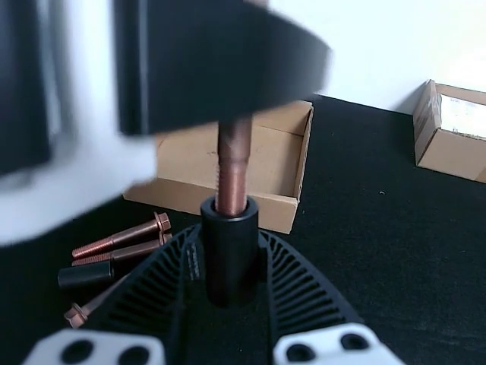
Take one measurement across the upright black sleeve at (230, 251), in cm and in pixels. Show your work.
Physical span ≈ 2.0 cm
Edge pixels: (204, 254), (259, 248)
Apparent span = √((259 − 204)² + (254 − 248)²) = 55 px
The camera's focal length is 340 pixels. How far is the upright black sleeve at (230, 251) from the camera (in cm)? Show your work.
Distance = focal length × physical span / apparent span = 340 × 2.0 / 55 = 12.4 cm
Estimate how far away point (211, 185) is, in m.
0.28
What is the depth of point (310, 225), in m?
0.31
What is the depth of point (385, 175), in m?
0.37
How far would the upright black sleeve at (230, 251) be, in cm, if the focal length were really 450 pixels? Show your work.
Distance = focal length × physical span / apparent span = 450 × 2.0 / 55 = 16.4 cm
